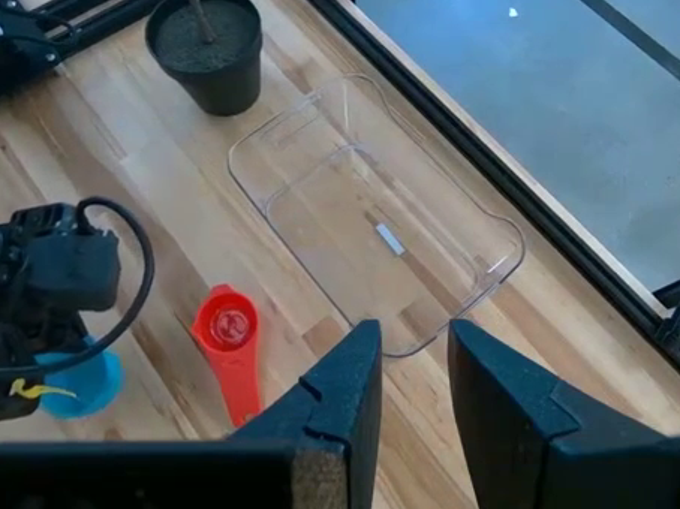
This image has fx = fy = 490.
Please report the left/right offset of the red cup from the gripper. Left: 0.159 m.
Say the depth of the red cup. 0.487 m.
